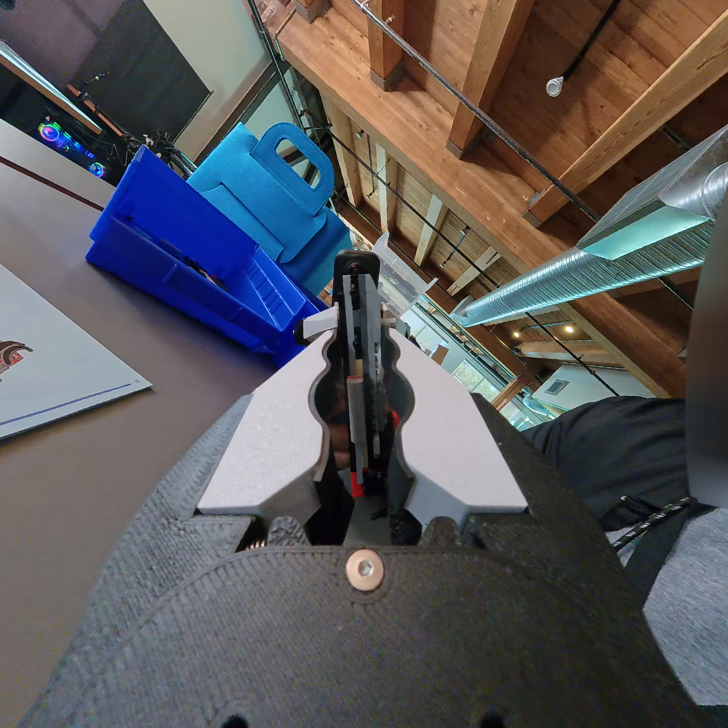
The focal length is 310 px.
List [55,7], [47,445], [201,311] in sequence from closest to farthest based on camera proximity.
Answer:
1. [47,445]
2. [201,311]
3. [55,7]

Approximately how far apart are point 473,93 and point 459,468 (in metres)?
3.788

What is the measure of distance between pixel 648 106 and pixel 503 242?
1.781 meters

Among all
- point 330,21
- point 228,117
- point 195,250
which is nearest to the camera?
point 195,250

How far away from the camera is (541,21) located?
223.6 cm

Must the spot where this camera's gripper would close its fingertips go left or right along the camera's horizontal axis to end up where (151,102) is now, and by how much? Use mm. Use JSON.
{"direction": "left", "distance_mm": 2388}

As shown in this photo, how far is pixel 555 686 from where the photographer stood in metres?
0.039

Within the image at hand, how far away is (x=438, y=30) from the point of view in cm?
289.0

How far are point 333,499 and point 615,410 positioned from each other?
332 mm

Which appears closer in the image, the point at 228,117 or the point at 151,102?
the point at 151,102

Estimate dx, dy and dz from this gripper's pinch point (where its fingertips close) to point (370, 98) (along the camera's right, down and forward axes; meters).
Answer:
(0.080, -3.218, 3.561)

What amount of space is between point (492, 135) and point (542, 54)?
1.025 meters

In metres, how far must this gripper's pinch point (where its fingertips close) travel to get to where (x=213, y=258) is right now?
0.526

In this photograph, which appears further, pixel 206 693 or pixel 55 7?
pixel 55 7

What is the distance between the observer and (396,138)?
3722 millimetres

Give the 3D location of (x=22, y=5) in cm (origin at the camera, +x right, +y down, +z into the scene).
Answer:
(-261.6, -274.7, 233.8)

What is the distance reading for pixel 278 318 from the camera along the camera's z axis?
0.419 m

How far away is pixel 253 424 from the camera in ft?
0.274

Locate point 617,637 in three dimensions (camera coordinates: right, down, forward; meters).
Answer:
(0.038, 0.041, 0.046)

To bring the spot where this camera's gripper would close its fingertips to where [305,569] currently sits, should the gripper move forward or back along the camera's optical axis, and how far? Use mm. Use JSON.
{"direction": "back", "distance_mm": 102}

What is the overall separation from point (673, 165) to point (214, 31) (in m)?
4.766

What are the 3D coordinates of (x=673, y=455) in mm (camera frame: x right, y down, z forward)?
(276, 82, 273)

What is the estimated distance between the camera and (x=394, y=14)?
9.616ft

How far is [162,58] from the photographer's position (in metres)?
3.235

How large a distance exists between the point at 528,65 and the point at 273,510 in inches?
149.28

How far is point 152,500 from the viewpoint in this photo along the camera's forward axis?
0.215 feet

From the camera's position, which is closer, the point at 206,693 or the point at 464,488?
the point at 206,693
